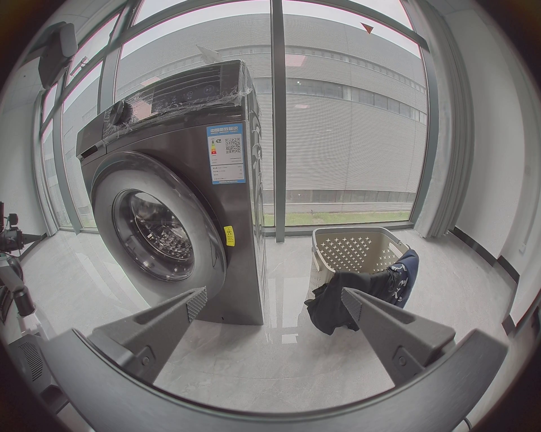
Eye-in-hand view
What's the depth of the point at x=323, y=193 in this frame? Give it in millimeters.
Roughly 1109 mm.
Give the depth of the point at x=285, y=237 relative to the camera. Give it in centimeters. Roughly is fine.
Around 115 cm.
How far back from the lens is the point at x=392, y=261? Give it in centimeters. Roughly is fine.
Approximately 50 cm.
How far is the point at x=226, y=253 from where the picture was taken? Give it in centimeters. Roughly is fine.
Roughly 34 cm from the viewpoint.
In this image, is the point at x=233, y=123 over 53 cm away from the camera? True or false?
false
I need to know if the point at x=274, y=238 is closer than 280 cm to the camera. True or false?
true
